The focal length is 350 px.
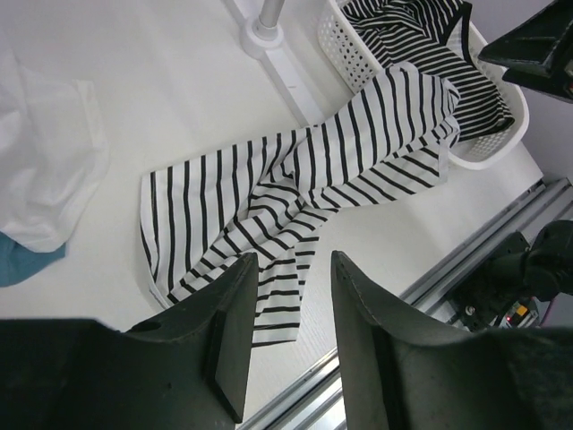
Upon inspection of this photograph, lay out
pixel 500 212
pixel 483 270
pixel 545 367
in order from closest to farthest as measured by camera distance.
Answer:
1. pixel 545 367
2. pixel 483 270
3. pixel 500 212

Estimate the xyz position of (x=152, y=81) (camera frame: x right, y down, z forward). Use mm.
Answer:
(-170, -164, 427)

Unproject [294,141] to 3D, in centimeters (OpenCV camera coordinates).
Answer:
(0.4, -9.4, 44.8)

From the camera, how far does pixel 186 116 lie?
0.43 m

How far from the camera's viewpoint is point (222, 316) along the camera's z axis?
81mm

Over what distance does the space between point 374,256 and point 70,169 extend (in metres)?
0.37

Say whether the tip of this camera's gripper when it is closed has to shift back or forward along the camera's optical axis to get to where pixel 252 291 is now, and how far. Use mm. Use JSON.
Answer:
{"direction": "back", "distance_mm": 23}

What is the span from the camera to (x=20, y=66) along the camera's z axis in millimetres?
367

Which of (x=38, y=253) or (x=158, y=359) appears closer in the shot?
(x=158, y=359)

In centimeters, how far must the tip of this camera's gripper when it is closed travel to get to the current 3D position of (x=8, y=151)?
21.8

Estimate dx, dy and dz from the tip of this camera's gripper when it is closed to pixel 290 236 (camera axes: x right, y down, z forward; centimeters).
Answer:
(-0.1, 0.6, 25.9)

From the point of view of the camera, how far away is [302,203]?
43.0 centimetres

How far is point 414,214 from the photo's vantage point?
51.4 centimetres

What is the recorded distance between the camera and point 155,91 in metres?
0.42

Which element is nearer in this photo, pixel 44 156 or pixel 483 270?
pixel 44 156

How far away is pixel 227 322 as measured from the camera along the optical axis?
0.08m

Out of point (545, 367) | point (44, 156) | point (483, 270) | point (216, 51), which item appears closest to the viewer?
point (545, 367)

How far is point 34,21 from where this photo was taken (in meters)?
0.40

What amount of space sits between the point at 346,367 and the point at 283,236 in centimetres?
30.2

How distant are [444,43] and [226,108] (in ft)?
1.23

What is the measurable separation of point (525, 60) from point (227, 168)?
1.044 ft

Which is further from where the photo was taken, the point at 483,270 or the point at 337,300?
the point at 483,270

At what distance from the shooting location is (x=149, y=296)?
35.8 centimetres

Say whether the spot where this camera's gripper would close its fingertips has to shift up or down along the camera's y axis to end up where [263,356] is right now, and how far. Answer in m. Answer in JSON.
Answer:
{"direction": "down", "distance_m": 0.134}

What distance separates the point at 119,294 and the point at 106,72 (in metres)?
0.26

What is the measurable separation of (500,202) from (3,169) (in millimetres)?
658

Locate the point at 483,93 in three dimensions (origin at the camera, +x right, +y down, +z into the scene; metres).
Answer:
(0.312, -0.197, 0.560)
